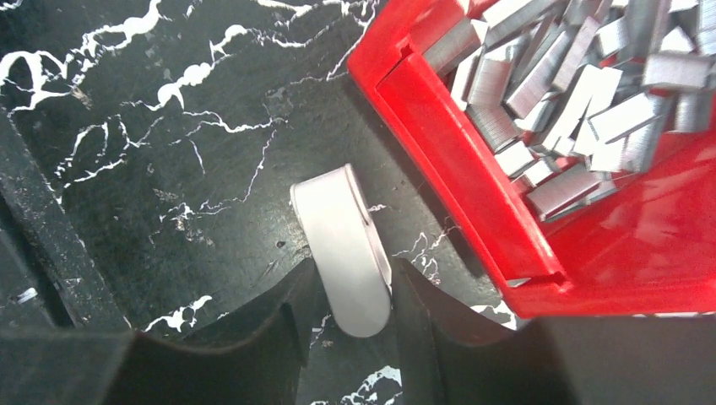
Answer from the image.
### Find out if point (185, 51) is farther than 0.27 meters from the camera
no

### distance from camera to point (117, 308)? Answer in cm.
approximately 18.1 centimeters

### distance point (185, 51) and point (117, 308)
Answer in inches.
approximately 5.1 inches

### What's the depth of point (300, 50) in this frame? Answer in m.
approximately 0.165 meters

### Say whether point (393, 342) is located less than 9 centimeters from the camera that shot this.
no

